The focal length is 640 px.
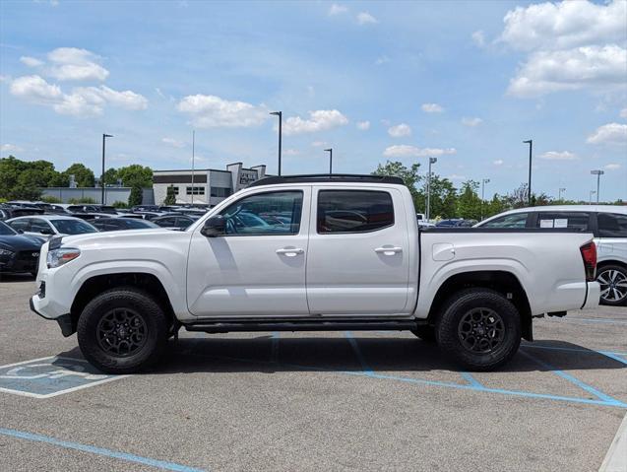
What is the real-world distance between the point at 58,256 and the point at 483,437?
442 cm

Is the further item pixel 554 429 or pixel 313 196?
pixel 313 196

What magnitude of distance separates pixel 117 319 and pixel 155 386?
0.85 m

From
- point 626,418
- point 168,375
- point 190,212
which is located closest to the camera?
point 626,418

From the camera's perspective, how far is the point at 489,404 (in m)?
5.64

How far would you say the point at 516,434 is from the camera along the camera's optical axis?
490cm

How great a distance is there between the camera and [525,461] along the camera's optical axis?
14.3 ft

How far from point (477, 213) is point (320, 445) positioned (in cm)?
6219

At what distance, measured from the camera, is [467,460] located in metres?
4.36

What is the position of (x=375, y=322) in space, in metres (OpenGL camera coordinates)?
(0.64, -0.90, -6.61)

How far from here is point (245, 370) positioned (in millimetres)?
6797

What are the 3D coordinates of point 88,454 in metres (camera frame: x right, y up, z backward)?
(-1.55, -1.50, -4.40)

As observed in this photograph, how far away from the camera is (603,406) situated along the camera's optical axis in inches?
223

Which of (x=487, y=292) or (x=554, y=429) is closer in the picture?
(x=554, y=429)

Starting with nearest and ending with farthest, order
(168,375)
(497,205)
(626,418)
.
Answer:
1. (626,418)
2. (168,375)
3. (497,205)

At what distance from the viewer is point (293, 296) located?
647 centimetres

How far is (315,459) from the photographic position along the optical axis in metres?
4.36

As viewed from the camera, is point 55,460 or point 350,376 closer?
point 55,460

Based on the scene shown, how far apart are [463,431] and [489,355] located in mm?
1863

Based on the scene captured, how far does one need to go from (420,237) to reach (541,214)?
21.2 feet

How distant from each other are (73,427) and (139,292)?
6.04 feet

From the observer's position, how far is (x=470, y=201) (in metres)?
65.9

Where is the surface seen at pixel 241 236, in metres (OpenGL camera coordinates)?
(-0.74, 0.00, -6.54)
